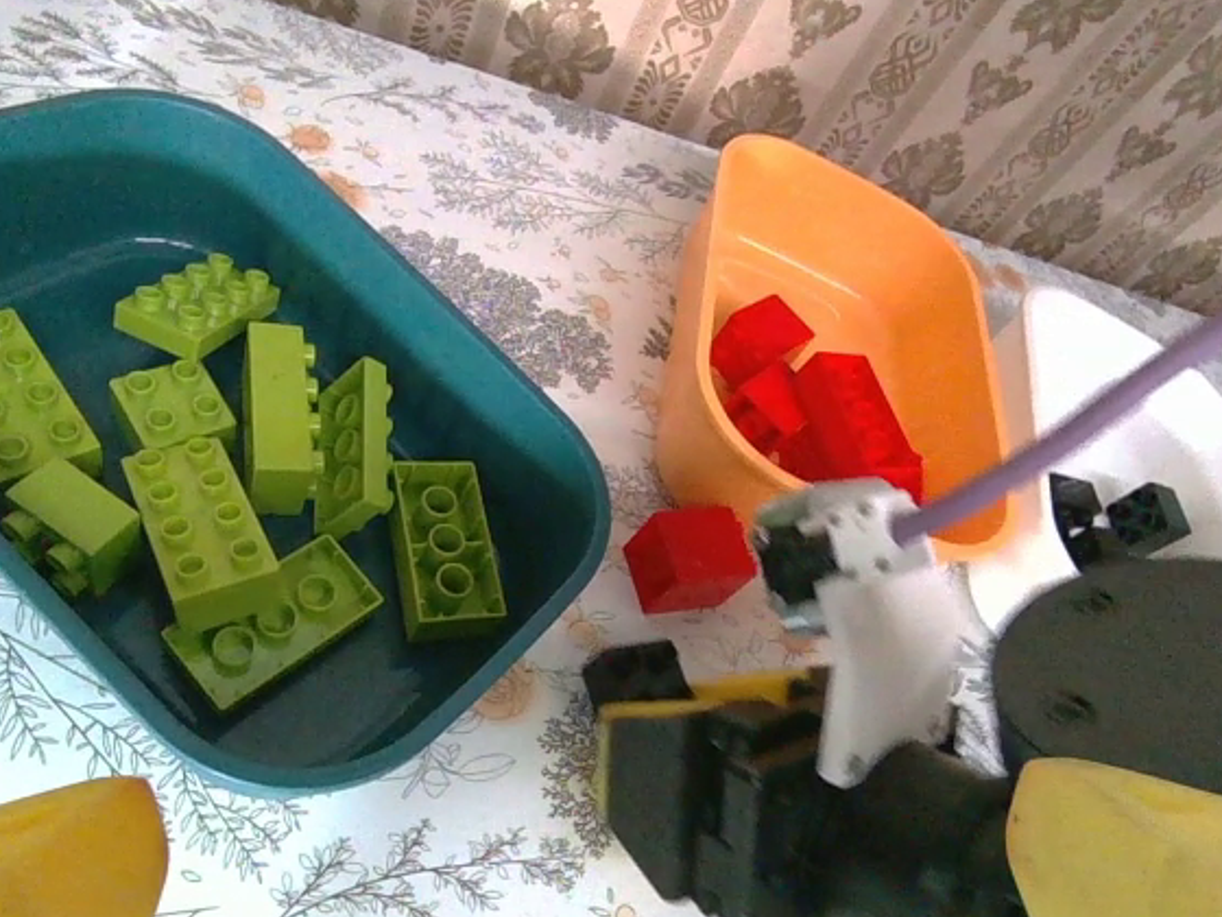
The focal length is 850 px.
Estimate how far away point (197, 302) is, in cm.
31.3
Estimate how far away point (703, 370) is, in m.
0.341
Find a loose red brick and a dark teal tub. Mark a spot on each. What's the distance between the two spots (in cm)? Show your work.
Loose red brick: pixel (688, 560), depth ≈ 33.5 cm
Dark teal tub: pixel (81, 184), depth ≈ 30.5 cm
Offset in the image plane ≈ 26.3 cm
Depth offset = 33.5 − 30.5 = 3.0 cm
Distance = √(offset in the image plane² + depth offset²) = √(26.3² + 3.0²) = 26.5 cm
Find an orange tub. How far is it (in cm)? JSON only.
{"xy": [889, 228], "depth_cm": 49.1}
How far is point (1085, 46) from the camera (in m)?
0.537
